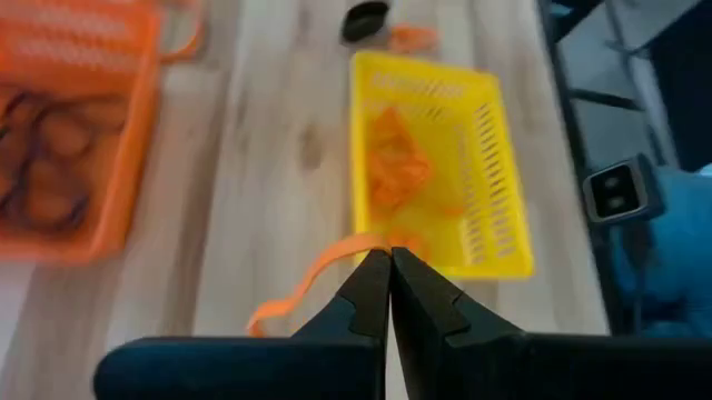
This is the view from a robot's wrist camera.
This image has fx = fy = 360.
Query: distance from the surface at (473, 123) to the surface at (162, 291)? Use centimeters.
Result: 24.7 cm
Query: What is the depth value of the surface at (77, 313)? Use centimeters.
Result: 19.8 cm
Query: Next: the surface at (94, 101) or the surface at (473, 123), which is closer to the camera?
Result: The surface at (94, 101)
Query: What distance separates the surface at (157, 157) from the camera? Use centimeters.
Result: 23.9 cm
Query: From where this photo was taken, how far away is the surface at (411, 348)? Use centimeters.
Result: 7.8 cm
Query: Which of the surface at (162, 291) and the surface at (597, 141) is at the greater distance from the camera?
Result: The surface at (597, 141)
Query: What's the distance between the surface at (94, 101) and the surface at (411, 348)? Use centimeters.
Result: 26.3 cm
